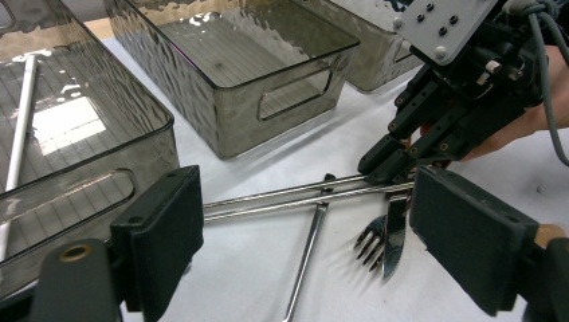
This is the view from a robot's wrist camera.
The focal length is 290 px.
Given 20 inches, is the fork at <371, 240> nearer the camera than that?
Yes.
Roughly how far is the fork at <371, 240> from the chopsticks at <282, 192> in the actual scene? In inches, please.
About 3.1 inches.
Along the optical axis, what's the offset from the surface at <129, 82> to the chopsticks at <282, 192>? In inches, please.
About 1.4 inches.
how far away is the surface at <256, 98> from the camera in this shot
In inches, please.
About 8.8 inches.
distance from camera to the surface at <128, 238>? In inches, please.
About 2.5 inches.
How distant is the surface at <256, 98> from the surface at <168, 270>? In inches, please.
About 6.6 inches.
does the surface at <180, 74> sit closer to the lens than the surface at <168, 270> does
No.
